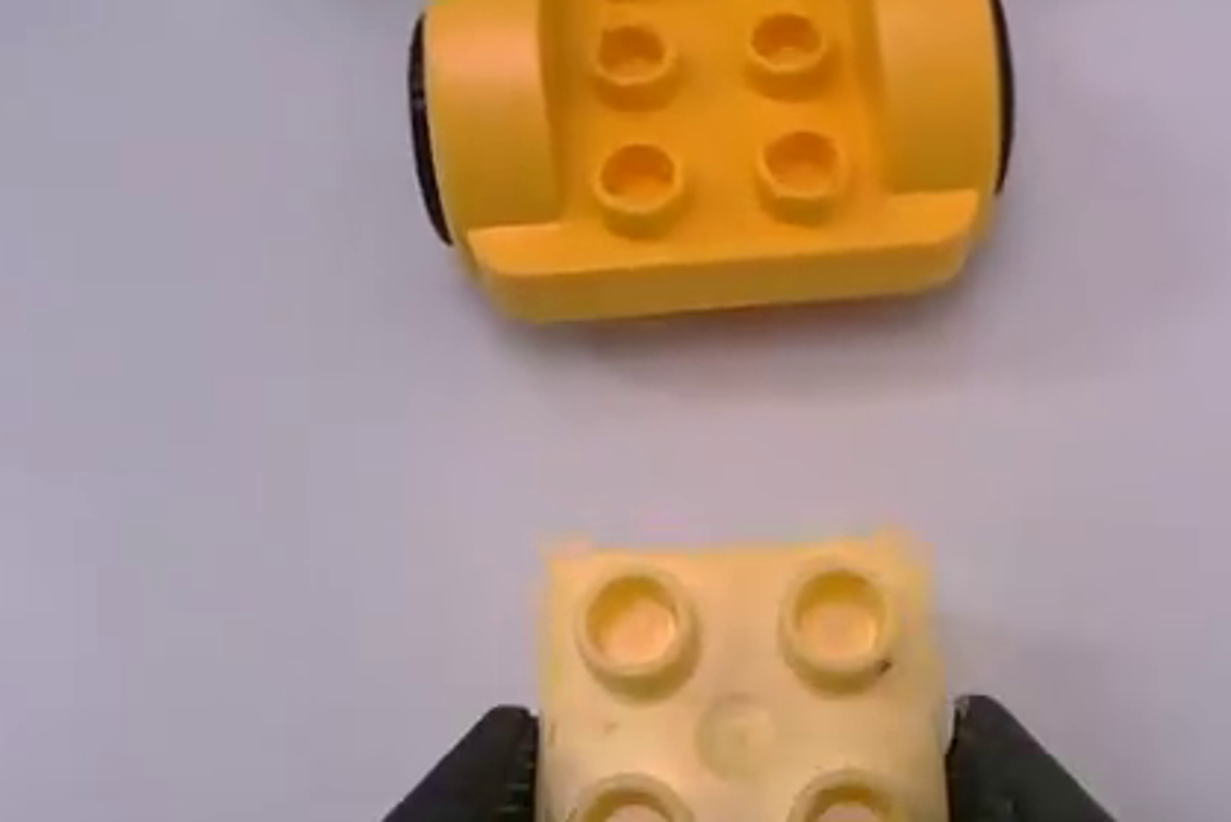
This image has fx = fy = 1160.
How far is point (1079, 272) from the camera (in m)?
0.133
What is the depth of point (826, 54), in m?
0.119
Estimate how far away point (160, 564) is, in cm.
12.0
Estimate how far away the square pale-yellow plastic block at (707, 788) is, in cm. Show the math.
Physical size ≈ 3.0 cm
Edges: (540, 788), (943, 788)
Apparent size = 943 - 540 = 403 px
Depth = focal length * physical size / apparent size = 1160 * 3.0 / 403 = 8.6 cm
